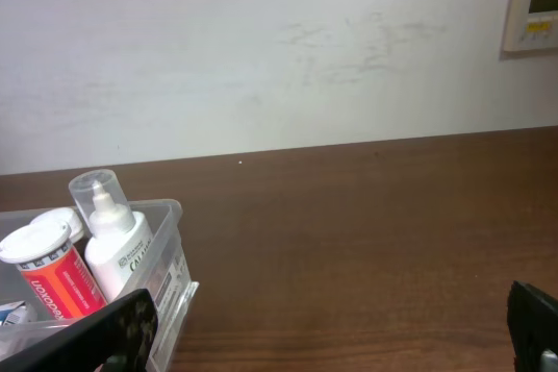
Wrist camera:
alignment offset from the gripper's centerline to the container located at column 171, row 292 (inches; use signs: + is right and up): (-5, -5)
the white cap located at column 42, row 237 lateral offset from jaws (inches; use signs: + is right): -6
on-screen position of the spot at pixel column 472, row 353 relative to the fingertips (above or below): below
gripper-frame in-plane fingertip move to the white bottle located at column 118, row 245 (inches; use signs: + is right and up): (-6, -3)
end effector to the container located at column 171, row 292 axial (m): 0.14
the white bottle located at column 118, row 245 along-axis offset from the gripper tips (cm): 13
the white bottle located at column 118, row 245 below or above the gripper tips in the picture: above
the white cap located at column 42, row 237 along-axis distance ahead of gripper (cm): 9
